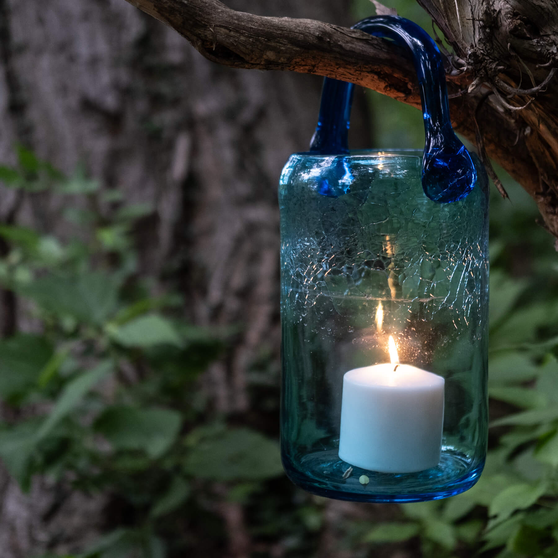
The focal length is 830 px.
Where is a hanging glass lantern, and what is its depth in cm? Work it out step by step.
Pixel: (386, 304)
Edge pixels: (383, 498), (389, 16)
Apparent span = √((389 − 383)² + (498 − 16)²) = 482 px
Physical span ≈ 32.4 cm
Depth = focal length × physical span ÷ apparent span = 830 × 32.4 ÷ 482 = 55.8 cm
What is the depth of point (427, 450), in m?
0.536
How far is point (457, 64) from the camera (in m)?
0.530
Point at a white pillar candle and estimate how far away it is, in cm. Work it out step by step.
Pixel: (391, 418)
Edge pixels: (388, 472), (391, 339)
Apparent span = √((391 − 388)² + (472 − 339)²) = 133 px
Physical span ≈ 8.5 cm
Depth = focal length × physical span ÷ apparent span = 830 × 8.5 ÷ 133 = 53.0 cm
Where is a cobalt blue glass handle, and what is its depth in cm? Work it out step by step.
Pixel: (436, 114)
Edge pixels: (354, 25), (462, 198)
Apparent span = √((462 − 354)² + (198 − 25)²) = 204 px
Physical span ≈ 12.3 cm
Depth = focal length × physical span ÷ apparent span = 830 × 12.3 ÷ 204 = 50.0 cm
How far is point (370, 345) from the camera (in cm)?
57.1
